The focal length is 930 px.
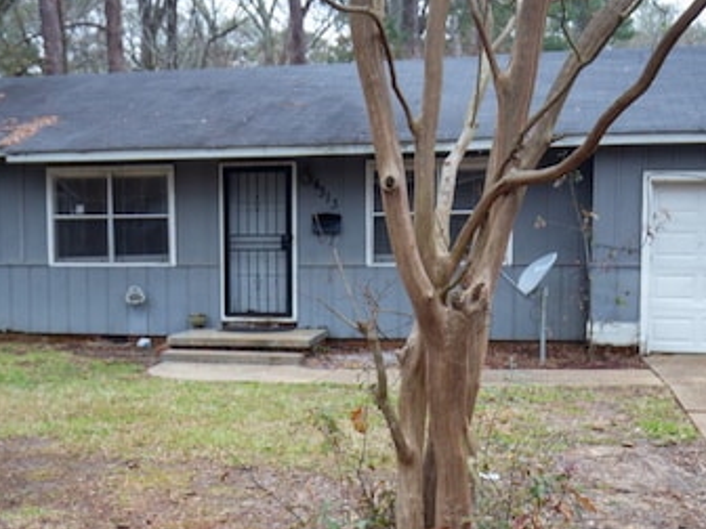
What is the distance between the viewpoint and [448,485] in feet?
10.3

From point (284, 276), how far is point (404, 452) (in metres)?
8.26

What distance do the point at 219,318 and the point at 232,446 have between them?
5.44 m

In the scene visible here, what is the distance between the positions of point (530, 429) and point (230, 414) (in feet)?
7.37

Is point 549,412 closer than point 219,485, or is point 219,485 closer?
point 219,485

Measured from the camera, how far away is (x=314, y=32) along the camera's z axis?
908 inches

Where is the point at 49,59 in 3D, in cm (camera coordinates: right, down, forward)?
(-659, -443, 2011)

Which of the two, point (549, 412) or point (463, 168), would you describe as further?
point (463, 168)

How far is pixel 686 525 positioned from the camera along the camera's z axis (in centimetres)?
446

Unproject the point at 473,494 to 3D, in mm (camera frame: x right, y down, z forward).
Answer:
(431, 822, 3281)

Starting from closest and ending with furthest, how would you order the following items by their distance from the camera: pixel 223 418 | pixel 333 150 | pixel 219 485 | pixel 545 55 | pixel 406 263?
pixel 406 263
pixel 219 485
pixel 223 418
pixel 333 150
pixel 545 55

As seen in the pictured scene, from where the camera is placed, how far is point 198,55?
84.1ft

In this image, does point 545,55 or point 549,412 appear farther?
point 545,55

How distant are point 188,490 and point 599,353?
20.9ft

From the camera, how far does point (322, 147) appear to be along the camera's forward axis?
33.6 ft

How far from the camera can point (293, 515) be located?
4.07 m

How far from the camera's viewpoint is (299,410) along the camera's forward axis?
7.16m

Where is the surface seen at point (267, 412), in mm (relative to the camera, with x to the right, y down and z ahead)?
(-658, 1145, 7070)

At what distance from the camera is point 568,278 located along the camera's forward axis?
34.6 ft

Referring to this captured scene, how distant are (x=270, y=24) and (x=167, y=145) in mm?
14153

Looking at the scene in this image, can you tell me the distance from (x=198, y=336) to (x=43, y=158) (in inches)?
111

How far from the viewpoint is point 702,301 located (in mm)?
10130

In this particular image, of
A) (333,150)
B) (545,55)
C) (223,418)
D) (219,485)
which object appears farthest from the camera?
(545,55)
